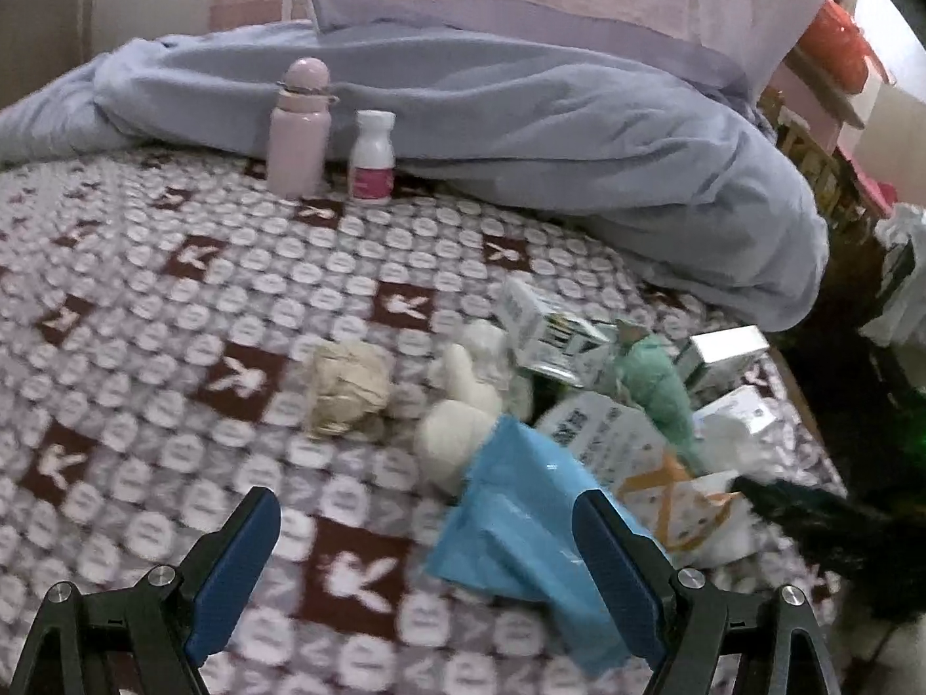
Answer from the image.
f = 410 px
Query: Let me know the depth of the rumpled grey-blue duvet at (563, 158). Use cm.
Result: Looks like 34.9 centimeters.
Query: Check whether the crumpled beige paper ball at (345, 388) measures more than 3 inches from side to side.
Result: No.
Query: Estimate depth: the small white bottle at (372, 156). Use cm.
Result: Approximately 37.4 centimeters.
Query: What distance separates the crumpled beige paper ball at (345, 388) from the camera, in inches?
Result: It's roughly 8.6 inches from the lens.
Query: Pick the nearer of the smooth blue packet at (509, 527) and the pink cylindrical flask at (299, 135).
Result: That's the smooth blue packet.
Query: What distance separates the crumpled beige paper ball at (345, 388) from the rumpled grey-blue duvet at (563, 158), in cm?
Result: I get 32.8 centimeters.
